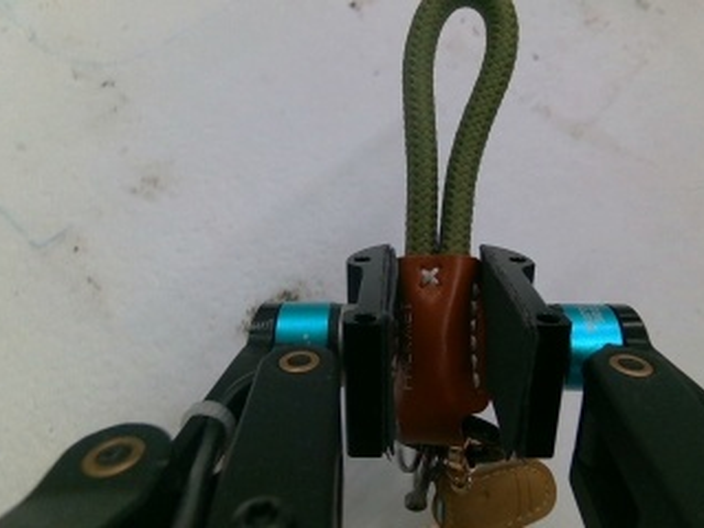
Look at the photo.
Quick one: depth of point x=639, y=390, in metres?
0.063
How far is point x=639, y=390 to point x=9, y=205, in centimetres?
20.7
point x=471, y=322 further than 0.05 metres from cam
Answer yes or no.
Yes
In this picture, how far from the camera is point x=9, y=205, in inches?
7.2
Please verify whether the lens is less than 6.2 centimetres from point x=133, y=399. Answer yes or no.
No
